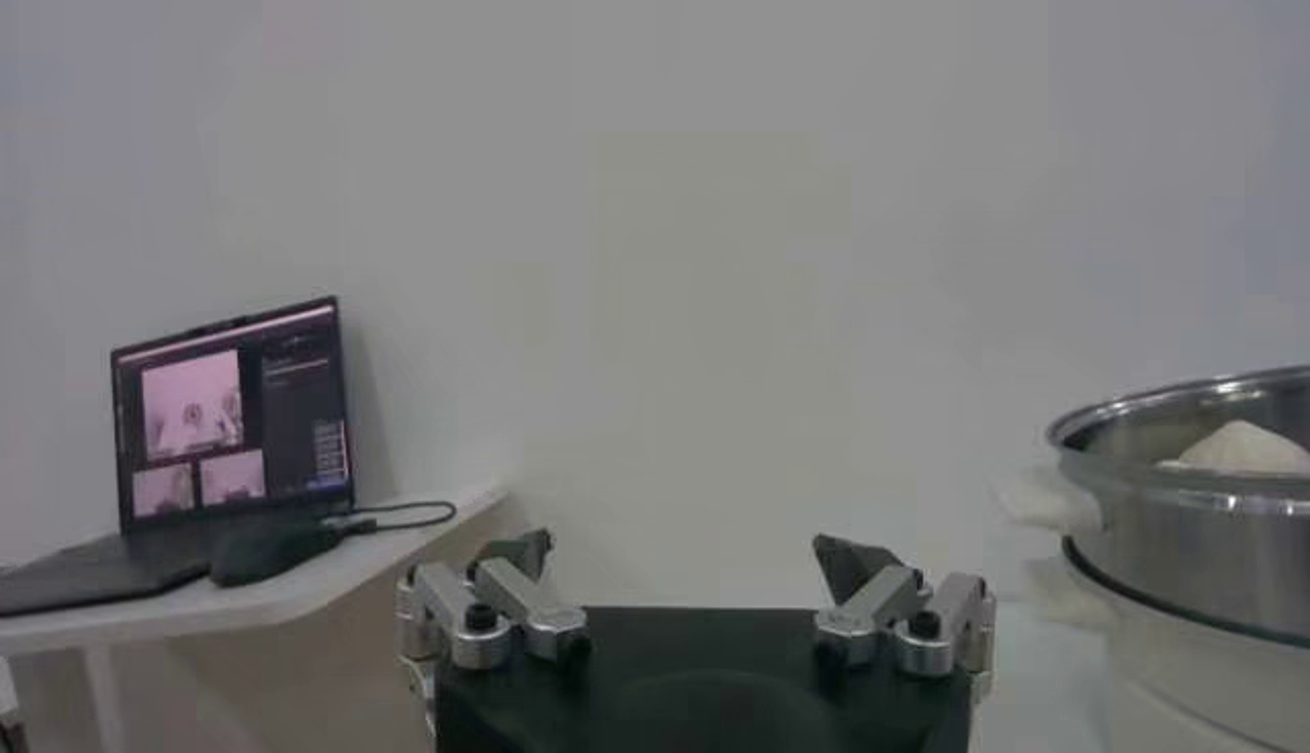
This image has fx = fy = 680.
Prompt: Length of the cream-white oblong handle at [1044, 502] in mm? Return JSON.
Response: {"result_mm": 60}

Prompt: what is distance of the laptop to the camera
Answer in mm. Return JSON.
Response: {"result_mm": 873}

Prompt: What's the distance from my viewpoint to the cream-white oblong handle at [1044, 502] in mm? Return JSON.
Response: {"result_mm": 383}

